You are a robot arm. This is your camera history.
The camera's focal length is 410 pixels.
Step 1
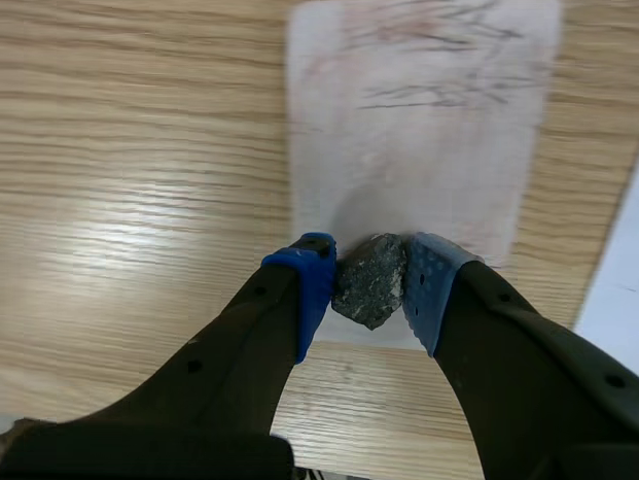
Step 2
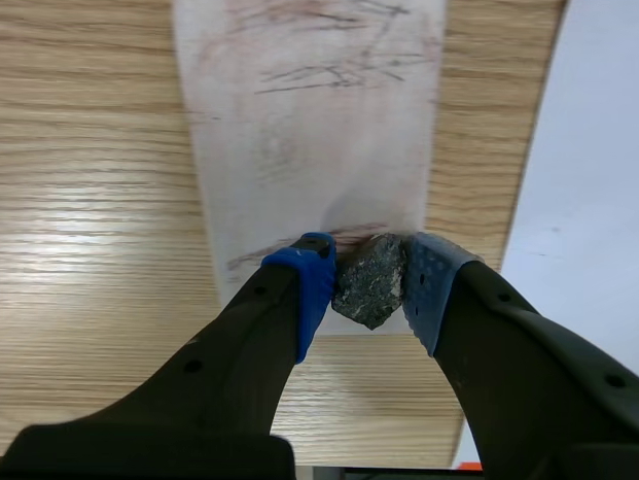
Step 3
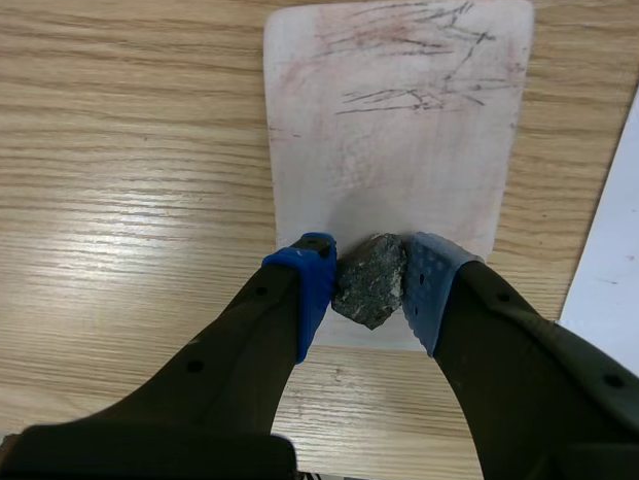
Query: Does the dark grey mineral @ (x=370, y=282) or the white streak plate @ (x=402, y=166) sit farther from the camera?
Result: the dark grey mineral
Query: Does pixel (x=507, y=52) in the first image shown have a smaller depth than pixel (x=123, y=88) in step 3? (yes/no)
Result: yes
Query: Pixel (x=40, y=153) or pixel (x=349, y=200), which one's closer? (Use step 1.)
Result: pixel (x=349, y=200)
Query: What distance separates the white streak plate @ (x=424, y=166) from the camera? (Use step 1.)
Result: 10.3 cm
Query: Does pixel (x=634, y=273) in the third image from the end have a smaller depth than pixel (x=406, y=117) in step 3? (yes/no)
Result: no
